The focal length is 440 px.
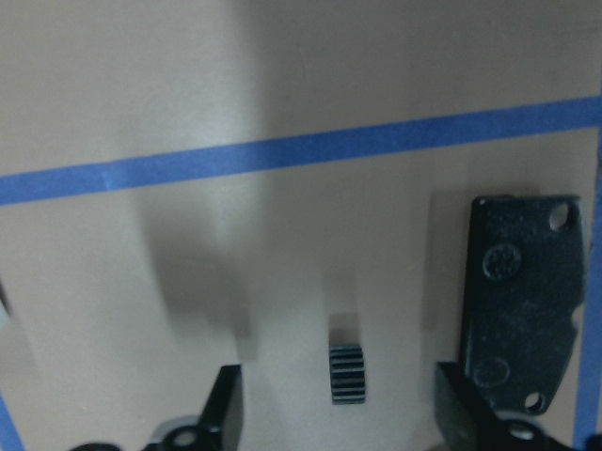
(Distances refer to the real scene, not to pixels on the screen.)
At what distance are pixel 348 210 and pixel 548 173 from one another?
0.229ft

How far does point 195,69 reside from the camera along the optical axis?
0.14 meters

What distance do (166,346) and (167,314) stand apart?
0.046 ft

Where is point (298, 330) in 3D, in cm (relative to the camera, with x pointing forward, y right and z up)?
(16.7, -0.2, -4.0)

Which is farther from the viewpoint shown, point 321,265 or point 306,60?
point 321,265

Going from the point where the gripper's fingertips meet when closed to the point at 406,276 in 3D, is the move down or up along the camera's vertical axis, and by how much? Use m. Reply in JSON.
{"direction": "up", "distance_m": 0.039}

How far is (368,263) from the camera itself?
6.26 inches

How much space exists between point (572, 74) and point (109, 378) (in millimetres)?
199

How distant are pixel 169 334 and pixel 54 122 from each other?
8.5 centimetres

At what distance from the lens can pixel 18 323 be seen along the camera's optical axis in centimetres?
16.3

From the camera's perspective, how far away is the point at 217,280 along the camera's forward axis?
160 mm

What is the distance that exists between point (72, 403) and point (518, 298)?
177mm

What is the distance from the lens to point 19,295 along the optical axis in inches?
6.29

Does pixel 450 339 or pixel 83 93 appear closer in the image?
pixel 83 93

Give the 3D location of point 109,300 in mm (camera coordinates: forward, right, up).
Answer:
(161, -72, -27)

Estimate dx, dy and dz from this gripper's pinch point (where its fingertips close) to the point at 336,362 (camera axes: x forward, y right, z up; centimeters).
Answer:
(0.1, 0.0, 0.7)

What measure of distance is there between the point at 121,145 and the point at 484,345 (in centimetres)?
14.6

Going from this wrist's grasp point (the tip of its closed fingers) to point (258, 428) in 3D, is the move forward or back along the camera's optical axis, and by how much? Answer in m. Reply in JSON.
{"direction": "forward", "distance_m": 0.022}

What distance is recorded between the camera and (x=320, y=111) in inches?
5.56

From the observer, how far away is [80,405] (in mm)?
176

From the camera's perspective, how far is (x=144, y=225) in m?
0.15

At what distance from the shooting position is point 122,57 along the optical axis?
0.14 meters

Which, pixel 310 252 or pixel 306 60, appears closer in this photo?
pixel 306 60

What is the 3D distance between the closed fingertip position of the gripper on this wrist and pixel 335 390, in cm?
0.3

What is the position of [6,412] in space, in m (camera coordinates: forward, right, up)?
(0.176, -0.121, -0.075)
